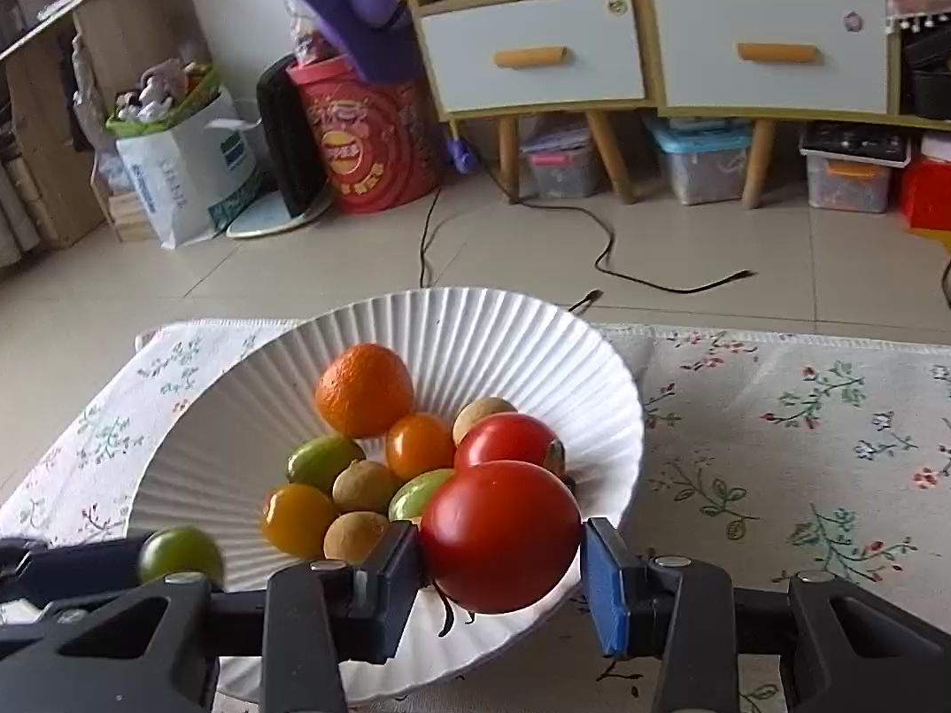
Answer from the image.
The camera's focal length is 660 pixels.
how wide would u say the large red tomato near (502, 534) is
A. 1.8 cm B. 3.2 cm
B. 3.2 cm
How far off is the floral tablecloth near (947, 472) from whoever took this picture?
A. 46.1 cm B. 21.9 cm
B. 21.9 cm
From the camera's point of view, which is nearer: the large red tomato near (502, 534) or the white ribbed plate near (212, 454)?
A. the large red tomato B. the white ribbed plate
A. the large red tomato
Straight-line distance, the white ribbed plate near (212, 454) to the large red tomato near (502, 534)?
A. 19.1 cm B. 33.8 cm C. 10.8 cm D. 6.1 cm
A. 19.1 cm
